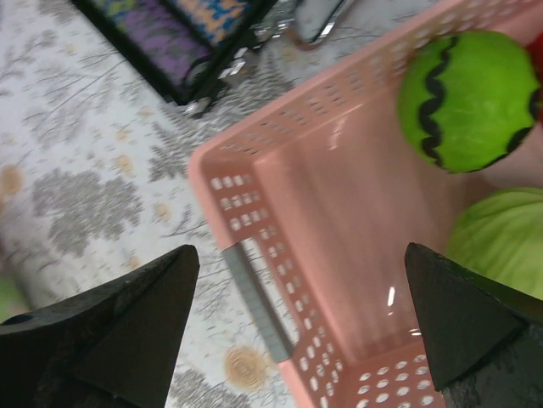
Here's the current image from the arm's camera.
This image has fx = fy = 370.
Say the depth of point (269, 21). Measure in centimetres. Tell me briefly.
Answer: The depth of point (269, 21) is 26.1 centimetres.
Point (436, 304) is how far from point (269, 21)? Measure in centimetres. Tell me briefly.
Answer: Point (269, 21) and point (436, 304) sit about 22.6 centimetres from each other.
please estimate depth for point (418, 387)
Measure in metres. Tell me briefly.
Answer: Point (418, 387) sits 0.222 metres from the camera.
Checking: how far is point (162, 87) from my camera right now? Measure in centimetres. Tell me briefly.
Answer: From where the picture was taken, point (162, 87) is about 29.4 centimetres away.
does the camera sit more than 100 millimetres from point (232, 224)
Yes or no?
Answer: yes
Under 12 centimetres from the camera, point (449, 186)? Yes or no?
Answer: no
